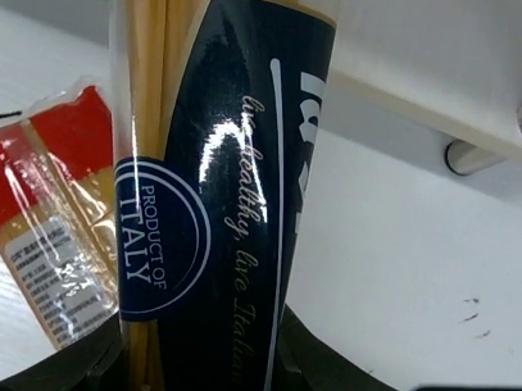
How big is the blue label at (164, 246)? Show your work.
True size: about 2.8 cm
Endpoints: (162, 162), (166, 312)
Size in pixels = sqrt((166 - 162)^2 + (312 - 162)^2) = 150 px
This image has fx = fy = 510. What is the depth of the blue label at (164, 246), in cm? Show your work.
Depth = focal length * true size / size in pixels = 510 * 2.8 / 150 = 9.5 cm
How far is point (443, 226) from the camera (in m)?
0.325
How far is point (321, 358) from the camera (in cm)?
9.3
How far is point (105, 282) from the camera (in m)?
0.248
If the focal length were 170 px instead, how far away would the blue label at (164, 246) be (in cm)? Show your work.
Depth = focal length * true size / size in pixels = 170 * 2.8 / 150 = 3.2 cm
